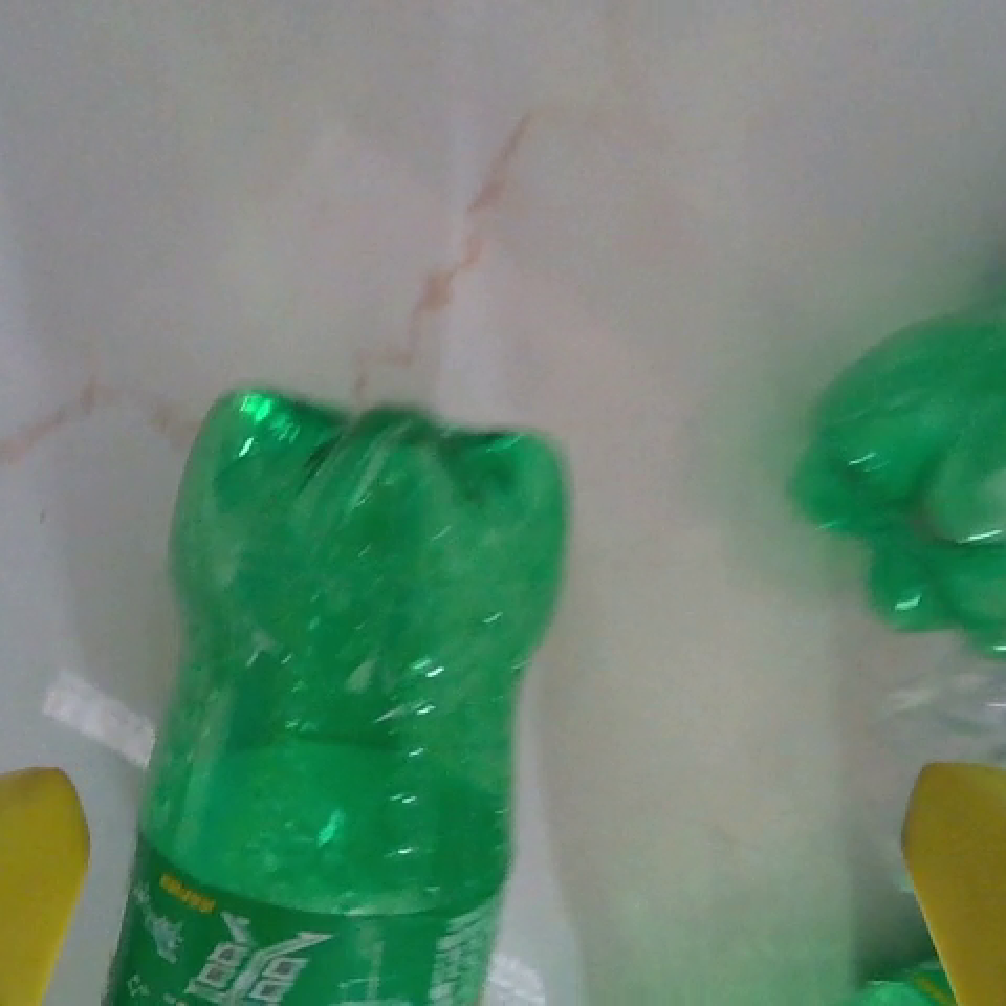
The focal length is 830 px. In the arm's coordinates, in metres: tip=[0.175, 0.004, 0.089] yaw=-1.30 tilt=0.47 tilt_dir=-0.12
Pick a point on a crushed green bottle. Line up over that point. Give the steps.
Crushed green bottle: pixel (992, 493)
Where the gripper would land: (420, 665)
Gap right in the picture ~ 0.089 m
Gap up in the picture ~ 0.034 m
Picture right, in the arm's axes = (cos(yaw), sin(yaw)) = (cos(-1.30), sin(-1.30)) = (0.267, -0.964)
Picture up, in the arm's axes = (-sin(yaw), cos(yaw)) = (0.964, 0.267)
Move = gap right * picture right + gap up * picture up = 0.089 * (0.267, -0.964) + 0.034 * (0.964, 0.267) = (0.057, -0.077) m
Target = tip + move = (0.175, 0.004) + (0.057, -0.077) = (0.232, -0.073) m
Length of the move = sqrt(0.057**2 + (-0.077)**2) = 0.096 m
Lined up before the move (within 0.02 m)? 0.096 >= 0.02, so no
